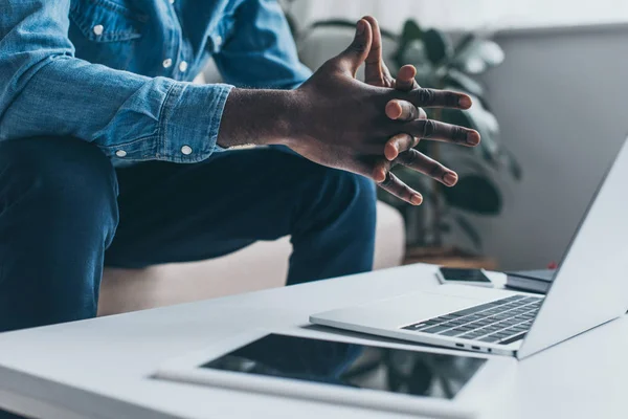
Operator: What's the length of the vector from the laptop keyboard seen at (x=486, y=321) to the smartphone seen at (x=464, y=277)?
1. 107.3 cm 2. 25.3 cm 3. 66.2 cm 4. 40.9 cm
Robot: 4
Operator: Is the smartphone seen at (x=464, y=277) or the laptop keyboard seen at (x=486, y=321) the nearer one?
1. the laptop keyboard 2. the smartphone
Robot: 1
